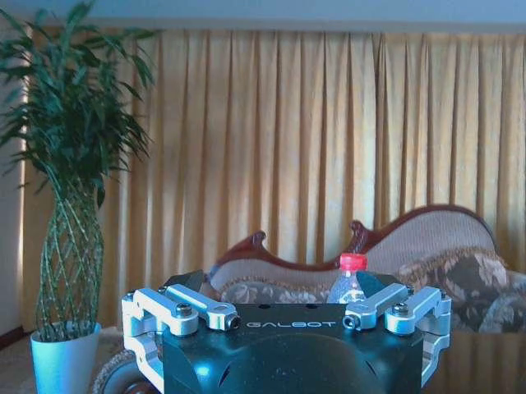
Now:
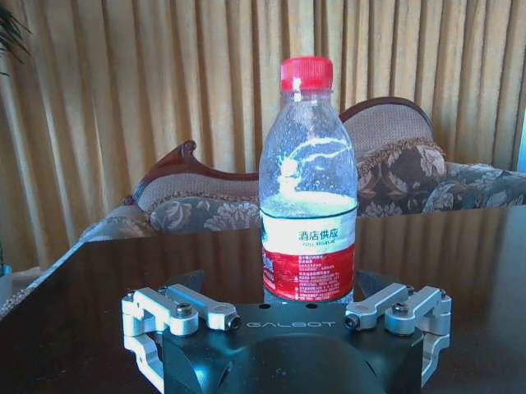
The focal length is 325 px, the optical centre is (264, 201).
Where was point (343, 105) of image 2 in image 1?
[402, 207]
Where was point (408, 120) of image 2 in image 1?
[466, 228]
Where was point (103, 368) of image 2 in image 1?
out of view
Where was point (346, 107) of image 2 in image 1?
[405, 210]
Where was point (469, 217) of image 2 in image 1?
[498, 340]
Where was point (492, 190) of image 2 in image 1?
out of view
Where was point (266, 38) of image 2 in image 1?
[333, 147]
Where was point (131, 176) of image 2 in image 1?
[205, 256]
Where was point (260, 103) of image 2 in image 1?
[324, 199]
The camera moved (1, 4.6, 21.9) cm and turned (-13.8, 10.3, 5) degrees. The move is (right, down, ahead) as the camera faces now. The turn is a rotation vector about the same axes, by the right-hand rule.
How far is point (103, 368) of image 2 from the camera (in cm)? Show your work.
Same point in image 1: out of view, so can't triangulate
Depth ≈ 24.1 cm
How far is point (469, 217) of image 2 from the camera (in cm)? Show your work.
Same point in image 1: (498, 340)
Lens distortion: small
Without the rotation = (498, 340) rotated by (13.8, -10.3, -5) degrees = (414, 231)
Parallax in x = 414 - 469 = -55 px
Pixels from centre = 414 - 264 = 150 px
Depth = (focal length × move right - pixels from centre × move ahead) / parallax = (325 × 1 - 150 × 21.9) / (-55) = (325 - 3285) / (-55) = -2960 / (-55) = 53.8 cm
